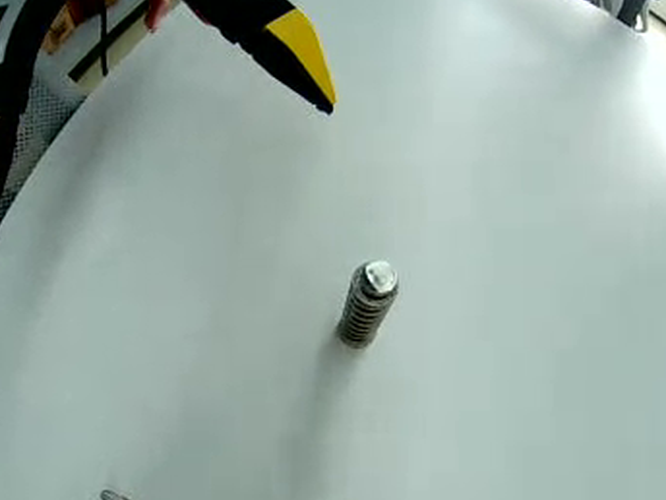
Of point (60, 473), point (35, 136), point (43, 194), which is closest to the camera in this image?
point (60, 473)

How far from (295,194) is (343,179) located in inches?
1.08

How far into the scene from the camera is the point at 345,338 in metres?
0.175

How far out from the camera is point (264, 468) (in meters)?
0.147

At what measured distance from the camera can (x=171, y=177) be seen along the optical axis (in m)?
0.212

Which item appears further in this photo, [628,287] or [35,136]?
[35,136]

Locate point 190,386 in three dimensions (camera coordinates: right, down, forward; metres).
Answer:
(-0.061, 0.057, 0.160)

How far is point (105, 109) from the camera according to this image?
0.240 meters

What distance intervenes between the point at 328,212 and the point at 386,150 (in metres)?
0.057

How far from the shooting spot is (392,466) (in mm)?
151

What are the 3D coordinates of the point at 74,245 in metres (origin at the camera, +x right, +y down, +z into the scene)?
(-0.136, -0.010, 0.189)

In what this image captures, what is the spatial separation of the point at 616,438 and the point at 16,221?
0.362 meters

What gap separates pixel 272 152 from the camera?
0.224m

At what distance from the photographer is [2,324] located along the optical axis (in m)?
0.165

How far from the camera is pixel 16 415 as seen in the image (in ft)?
0.471

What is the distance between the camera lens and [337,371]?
0.169 meters

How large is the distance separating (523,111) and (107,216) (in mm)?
280

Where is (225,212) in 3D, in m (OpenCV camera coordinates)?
(-0.053, -0.020, 0.203)

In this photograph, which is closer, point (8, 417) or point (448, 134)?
point (8, 417)

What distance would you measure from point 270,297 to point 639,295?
0.224 meters

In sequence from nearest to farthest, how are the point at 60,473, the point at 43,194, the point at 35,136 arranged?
1. the point at 60,473
2. the point at 43,194
3. the point at 35,136

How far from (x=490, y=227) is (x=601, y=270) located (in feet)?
0.255

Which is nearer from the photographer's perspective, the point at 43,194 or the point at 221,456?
the point at 221,456
